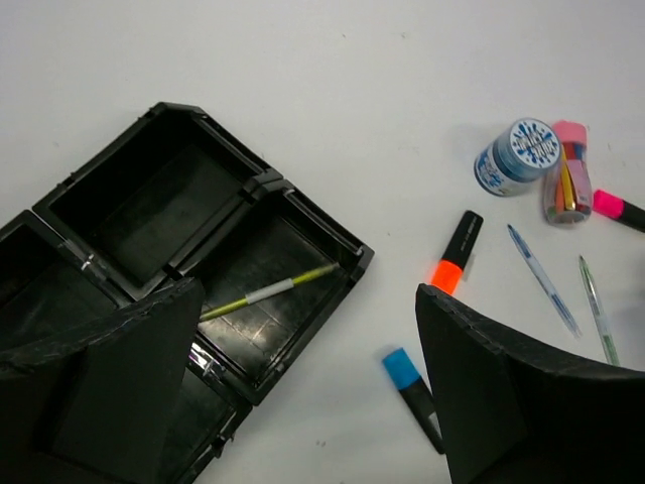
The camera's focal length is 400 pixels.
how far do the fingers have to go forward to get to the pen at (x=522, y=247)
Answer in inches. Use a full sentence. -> The forward distance from the fingertips along the gripper's axis to the pen at (x=522, y=247) is 8.2 in.
